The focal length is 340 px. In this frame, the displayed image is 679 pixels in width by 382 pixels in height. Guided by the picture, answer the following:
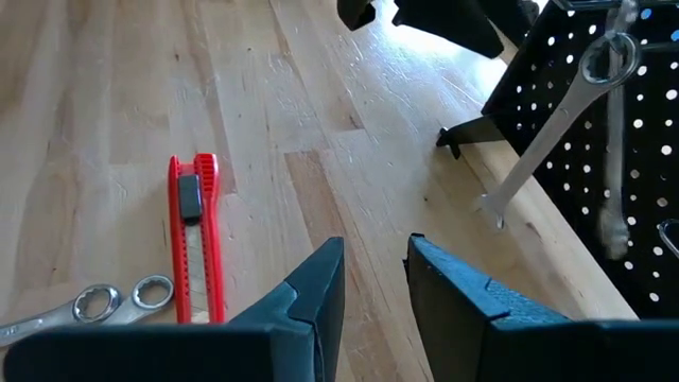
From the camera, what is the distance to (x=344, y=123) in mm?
339

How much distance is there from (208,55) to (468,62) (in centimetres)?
33.2

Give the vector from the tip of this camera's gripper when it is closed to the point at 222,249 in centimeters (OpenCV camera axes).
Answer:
(-9.5, 2.1, 12.7)

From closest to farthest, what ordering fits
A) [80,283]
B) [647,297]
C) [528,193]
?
[80,283] < [647,297] < [528,193]

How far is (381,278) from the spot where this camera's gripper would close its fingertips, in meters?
0.15

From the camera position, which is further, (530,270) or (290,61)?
(290,61)

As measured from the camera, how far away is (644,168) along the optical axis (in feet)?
0.76

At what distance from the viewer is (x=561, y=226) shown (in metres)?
0.32

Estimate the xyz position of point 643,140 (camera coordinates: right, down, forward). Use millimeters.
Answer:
(198, -34, 227)

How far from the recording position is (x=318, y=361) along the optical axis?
6.3 centimetres

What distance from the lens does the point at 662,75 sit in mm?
209

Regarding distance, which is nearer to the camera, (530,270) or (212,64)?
(530,270)

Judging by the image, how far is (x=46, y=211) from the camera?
0.735 feet

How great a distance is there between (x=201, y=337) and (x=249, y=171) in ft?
0.84

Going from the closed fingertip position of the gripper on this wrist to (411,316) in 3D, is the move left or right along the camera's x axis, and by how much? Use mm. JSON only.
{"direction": "right", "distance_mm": 35}

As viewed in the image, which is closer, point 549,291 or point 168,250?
point 168,250

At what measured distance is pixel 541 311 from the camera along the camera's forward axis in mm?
61

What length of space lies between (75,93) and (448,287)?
344 millimetres

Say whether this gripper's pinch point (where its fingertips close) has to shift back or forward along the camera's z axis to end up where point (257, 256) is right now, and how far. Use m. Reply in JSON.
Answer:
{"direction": "forward", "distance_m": 0.130}

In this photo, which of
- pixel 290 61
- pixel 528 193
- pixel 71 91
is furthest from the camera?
pixel 290 61

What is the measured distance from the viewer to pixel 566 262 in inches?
11.73

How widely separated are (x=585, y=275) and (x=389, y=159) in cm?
19.7

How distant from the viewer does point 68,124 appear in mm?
268

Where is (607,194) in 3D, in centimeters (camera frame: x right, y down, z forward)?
(19.9, 0.2, 26.0)

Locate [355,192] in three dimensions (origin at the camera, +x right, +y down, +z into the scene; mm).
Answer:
(9, 1, 292)

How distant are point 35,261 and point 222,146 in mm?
142

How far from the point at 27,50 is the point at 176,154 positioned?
179mm
